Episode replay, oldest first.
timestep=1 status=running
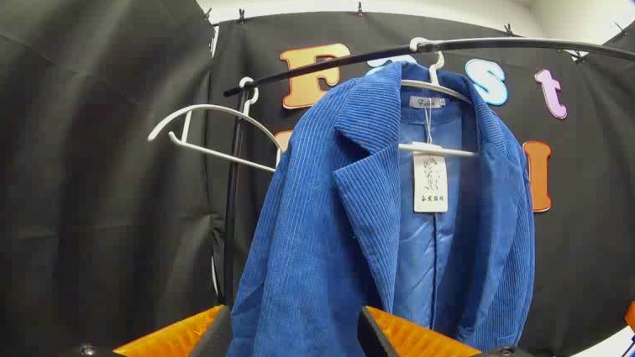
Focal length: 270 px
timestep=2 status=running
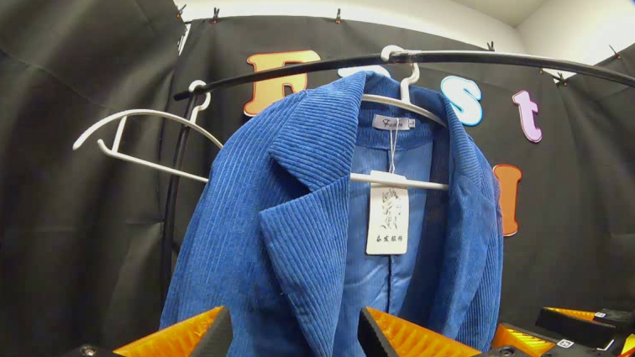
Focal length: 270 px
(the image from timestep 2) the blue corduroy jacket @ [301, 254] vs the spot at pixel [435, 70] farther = spot at pixel [435, 70]
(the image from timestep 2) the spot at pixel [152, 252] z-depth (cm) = 72.0
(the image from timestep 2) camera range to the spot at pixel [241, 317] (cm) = 16.7
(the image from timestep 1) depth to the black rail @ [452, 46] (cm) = 29.8
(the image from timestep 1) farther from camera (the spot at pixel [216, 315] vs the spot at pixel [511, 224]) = spot at pixel [511, 224]
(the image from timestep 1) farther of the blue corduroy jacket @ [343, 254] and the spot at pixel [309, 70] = spot at pixel [309, 70]
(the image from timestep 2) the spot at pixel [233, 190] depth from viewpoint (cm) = 17.8
